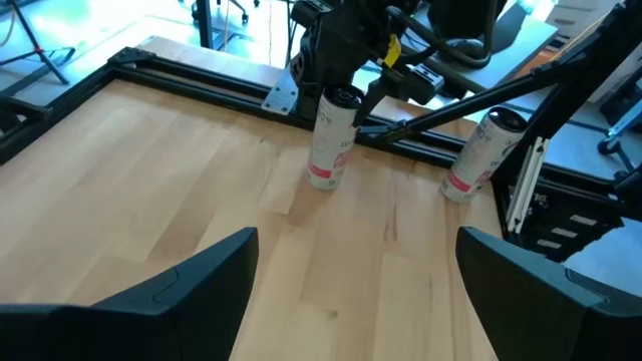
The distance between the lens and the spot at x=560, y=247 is 647 millimeters.
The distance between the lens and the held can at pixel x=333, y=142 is 428 millimeters.
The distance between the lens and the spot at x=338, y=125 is 406 millimeters.
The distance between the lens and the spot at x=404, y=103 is 688 millimeters.
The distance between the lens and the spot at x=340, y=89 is 406 millimeters.
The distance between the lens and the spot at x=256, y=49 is 2430 millimeters.
